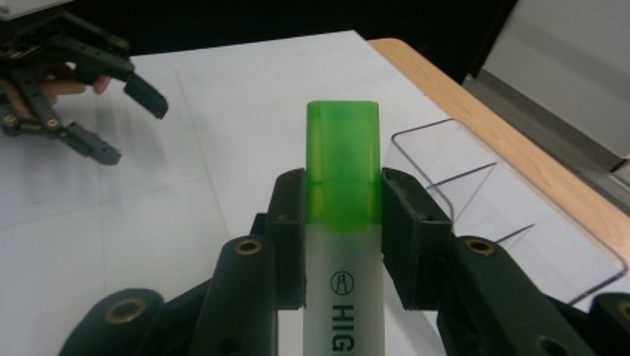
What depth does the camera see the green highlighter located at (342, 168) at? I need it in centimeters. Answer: 8.5
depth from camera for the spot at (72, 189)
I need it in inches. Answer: 11.1
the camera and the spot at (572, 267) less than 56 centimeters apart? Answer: yes
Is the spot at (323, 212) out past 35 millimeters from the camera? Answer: yes
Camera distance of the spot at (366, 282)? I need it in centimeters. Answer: 8.1
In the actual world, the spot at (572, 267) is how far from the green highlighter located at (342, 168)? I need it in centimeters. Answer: 25.2
